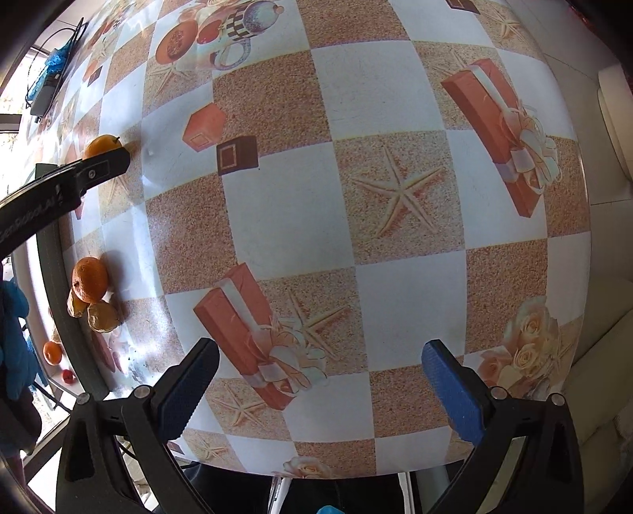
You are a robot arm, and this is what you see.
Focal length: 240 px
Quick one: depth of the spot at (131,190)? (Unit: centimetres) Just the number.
12.9
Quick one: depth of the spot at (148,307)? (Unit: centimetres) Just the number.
14.7
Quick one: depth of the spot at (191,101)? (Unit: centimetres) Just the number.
11.2
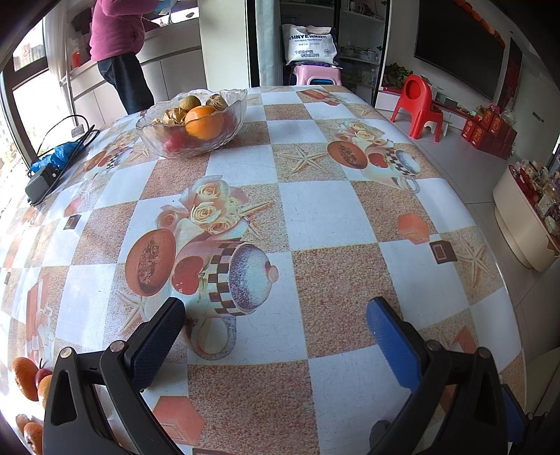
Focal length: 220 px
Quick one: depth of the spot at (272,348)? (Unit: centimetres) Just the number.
10.0
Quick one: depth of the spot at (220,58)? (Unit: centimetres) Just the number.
88.8
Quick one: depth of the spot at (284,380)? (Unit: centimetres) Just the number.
9.0
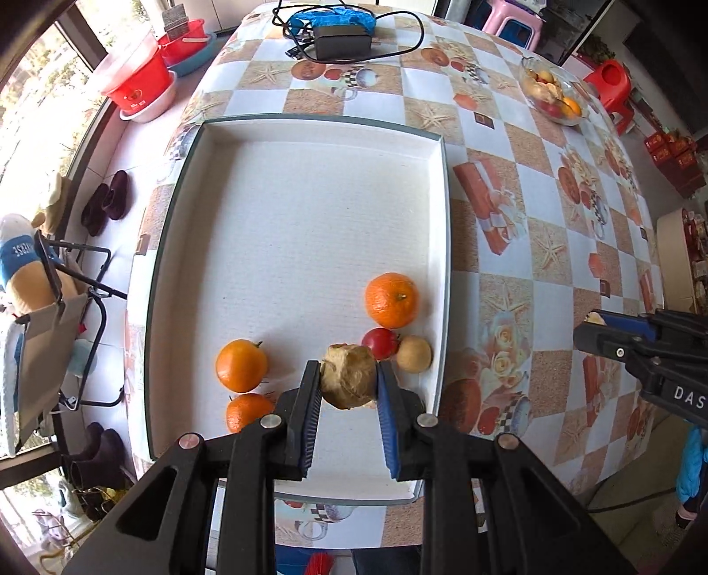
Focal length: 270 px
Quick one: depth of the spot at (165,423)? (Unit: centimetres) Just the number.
17.1
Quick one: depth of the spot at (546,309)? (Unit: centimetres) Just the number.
20.9
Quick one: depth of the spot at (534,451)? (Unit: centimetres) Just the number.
19.3
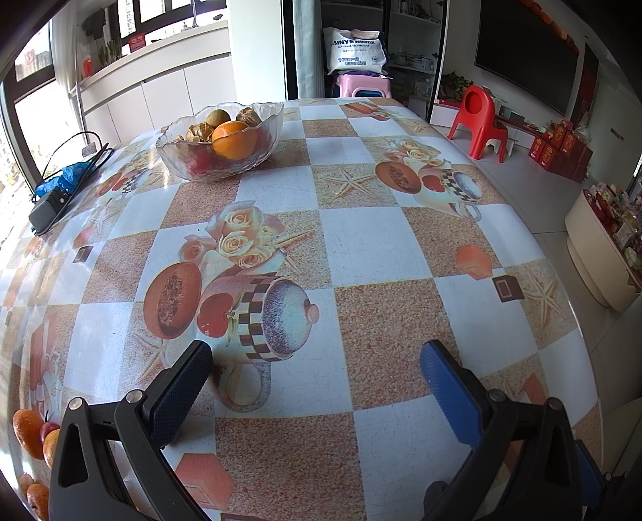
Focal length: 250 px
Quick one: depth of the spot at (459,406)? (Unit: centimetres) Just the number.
6.7
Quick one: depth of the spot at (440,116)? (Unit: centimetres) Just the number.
148.6
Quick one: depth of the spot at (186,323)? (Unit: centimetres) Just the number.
12.1
